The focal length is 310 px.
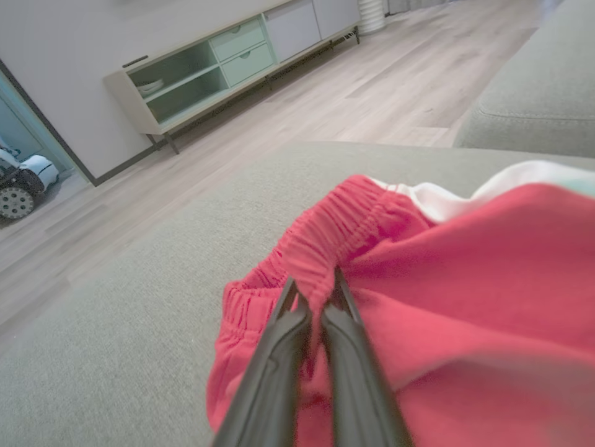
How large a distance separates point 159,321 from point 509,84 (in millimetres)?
508

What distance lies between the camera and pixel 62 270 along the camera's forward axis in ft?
4.103

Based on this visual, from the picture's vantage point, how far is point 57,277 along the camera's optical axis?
121.2 centimetres

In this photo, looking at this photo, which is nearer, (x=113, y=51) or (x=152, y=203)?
(x=152, y=203)

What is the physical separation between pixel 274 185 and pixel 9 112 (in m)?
3.090

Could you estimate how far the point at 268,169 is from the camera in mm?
403

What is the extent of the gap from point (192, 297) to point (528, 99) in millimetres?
447

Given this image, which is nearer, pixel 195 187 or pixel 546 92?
pixel 546 92

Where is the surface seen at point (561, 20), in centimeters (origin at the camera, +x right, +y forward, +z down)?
(47.5, 53.3, -36.7)

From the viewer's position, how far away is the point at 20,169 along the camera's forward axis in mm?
2164

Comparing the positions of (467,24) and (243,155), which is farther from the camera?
(467,24)

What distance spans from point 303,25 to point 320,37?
194 mm

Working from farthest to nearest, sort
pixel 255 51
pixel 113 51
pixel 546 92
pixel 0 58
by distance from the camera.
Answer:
1. pixel 255 51
2. pixel 113 51
3. pixel 0 58
4. pixel 546 92

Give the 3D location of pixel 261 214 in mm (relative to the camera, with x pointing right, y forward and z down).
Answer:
(-35, 303, -8)

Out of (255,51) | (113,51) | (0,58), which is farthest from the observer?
(255,51)

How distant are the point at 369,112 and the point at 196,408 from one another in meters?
1.468

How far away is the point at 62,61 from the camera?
175.2 cm

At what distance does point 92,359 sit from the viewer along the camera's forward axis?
0.752 feet

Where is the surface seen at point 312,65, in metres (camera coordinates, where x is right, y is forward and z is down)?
(0.130, 2.657, -1.316)

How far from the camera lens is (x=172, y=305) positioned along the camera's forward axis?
0.782ft

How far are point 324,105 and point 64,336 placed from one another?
166.9 centimetres

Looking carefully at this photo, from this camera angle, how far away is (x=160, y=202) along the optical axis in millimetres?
1440

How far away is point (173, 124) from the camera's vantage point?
1.902 meters
